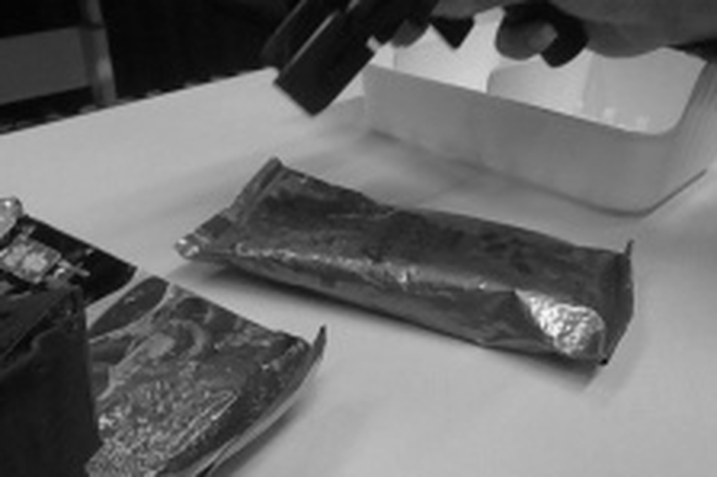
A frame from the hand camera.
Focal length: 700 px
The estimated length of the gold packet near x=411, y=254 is 0.19 meters.
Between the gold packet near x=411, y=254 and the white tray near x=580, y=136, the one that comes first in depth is the gold packet.
